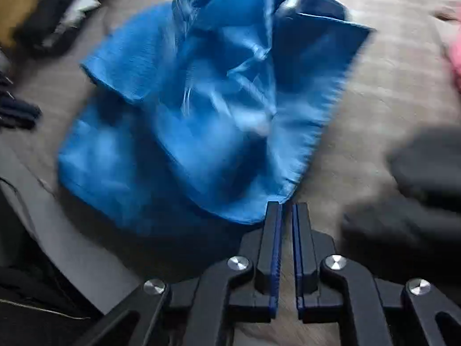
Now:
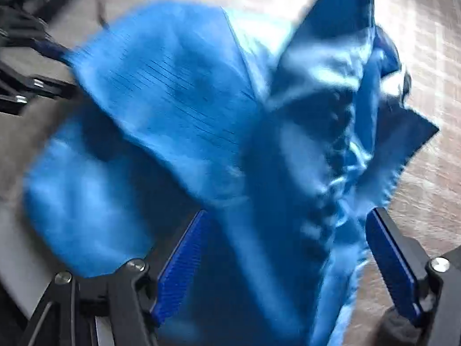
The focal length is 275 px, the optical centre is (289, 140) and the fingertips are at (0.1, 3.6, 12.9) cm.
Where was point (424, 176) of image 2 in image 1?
[380, 86]
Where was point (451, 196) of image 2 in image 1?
[414, 100]
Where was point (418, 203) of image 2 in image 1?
[375, 109]
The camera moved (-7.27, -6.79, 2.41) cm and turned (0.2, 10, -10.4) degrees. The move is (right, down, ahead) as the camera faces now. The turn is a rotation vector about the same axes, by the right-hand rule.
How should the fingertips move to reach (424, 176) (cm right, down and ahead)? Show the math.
In image 1: (380, 86)
Lens distortion: too large to triangulate
Depth ≈ 22.1 cm
Right of the camera ≈ 11.9 cm
Down from the camera ≈ 3.2 cm
From the fingertips = (right, down, depth) − fingertips = (11.9, 3.2, 22.1) − (0.1, 3.6, 12.9) = (11.8, -0.4, 9.2) cm
Between the fingers? no
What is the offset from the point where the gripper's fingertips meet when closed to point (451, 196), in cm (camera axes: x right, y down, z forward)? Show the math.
In image 1: (414, 100)
Lens distortion: too large to triangulate
Depth ≈ 21.3 cm
Right of the camera ≈ 14.6 cm
Down from the camera ≈ 5.1 cm
From the fingertips = (right, down, depth) − fingertips = (14.6, 5.1, 21.3) − (0.1, 3.6, 12.9) = (14.5, 1.5, 8.4) cm
Between the fingers? no
